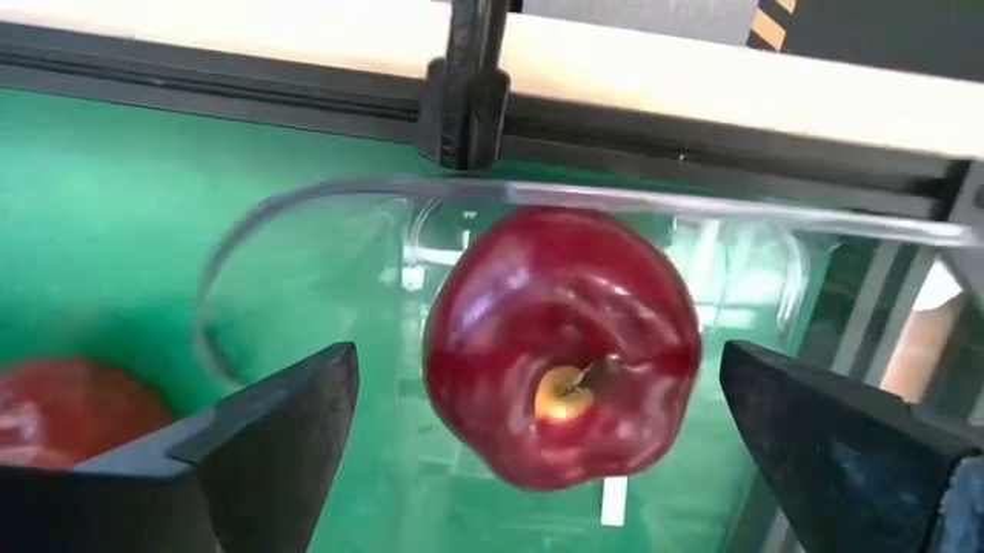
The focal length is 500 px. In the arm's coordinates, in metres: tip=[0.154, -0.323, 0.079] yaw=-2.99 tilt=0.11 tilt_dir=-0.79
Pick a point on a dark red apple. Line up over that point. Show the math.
Dark red apple: at (560, 369)
Where the gripper would land: (550, 355)
Offset right in the image ≈ 0.003 m
Offset up in the image ≈ -0.003 m
Image right, in the arm's axes = (cos(yaw), sin(yaw)) = (cos(-2.99), sin(-2.99)) = (-0.989, -0.151)
Image up, in the arm's axes = (-sin(yaw), cos(yaw)) = (0.151, -0.989)
Move = offset right · image right + offset up · image up = 0.003 · (-0.989, -0.151) + (-0.003) · (0.151, -0.989) = (-0.003, 0.003) m
Goal = tip + move = (0.154, -0.323) + (-0.003, 0.003) = (0.151, -0.320) m
Distance to move = √((-0.003)² + 0.003²) = 0.004 m
Lined up before moving (within 0.02 m)? 0.004 < 0.02, so yes
